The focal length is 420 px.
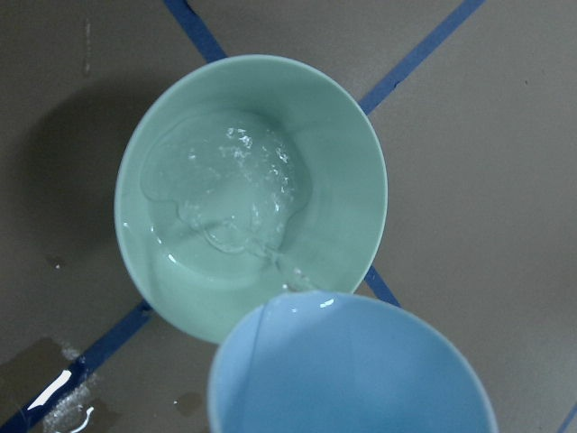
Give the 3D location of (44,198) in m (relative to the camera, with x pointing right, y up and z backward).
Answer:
(-0.100, 0.007, -0.169)

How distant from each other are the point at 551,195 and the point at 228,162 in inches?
10.66

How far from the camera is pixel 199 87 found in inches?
6.25

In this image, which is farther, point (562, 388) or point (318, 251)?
point (562, 388)

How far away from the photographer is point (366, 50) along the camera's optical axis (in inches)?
9.05

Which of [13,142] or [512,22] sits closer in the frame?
[13,142]

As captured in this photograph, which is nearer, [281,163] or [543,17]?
[281,163]

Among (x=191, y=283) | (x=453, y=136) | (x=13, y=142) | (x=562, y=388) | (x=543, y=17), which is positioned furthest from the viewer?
(x=562, y=388)

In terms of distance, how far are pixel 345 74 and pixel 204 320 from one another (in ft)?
0.483

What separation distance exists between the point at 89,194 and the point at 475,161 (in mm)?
239

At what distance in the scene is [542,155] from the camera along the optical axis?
317mm

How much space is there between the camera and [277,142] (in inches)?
8.19

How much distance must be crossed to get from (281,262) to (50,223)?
10.6cm

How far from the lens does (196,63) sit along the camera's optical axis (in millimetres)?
189

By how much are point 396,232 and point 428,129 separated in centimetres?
6.7

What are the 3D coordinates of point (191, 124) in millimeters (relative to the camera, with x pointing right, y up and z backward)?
(-43, 40, -184)

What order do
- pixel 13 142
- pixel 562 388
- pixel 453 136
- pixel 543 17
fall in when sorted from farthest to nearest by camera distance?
pixel 562 388, pixel 543 17, pixel 453 136, pixel 13 142

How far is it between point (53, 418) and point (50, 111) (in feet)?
0.436

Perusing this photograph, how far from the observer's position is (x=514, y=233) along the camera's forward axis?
31.5cm

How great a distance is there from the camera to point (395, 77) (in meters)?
0.242

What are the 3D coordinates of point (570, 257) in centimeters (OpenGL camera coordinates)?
(24.2, -3.7, -35.6)

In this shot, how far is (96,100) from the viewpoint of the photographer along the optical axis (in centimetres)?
17.3

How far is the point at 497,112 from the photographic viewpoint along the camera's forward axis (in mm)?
286
